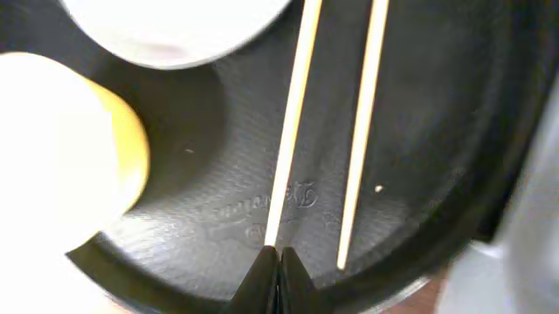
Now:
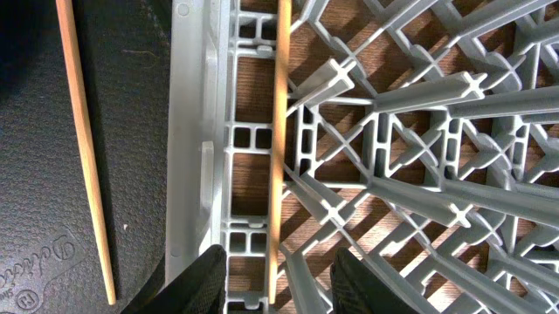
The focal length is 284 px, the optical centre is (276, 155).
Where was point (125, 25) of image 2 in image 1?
out of view
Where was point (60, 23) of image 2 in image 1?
out of view
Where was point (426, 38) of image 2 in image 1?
out of view
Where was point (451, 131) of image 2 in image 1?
out of view
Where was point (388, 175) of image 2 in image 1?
out of view
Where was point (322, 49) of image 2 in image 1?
out of view
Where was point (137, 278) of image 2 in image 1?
[374, 249]
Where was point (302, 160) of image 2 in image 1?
out of view
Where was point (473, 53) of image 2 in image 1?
out of view
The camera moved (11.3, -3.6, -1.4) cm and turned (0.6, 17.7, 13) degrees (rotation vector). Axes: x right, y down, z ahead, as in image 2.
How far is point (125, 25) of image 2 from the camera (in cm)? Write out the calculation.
Same point in image 1: out of view, so can't triangulate
Estimated depth ≈ 18.2 cm
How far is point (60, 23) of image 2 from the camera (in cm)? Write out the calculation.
Same point in image 1: out of view, so can't triangulate
Estimated depth ≈ 17.4 cm
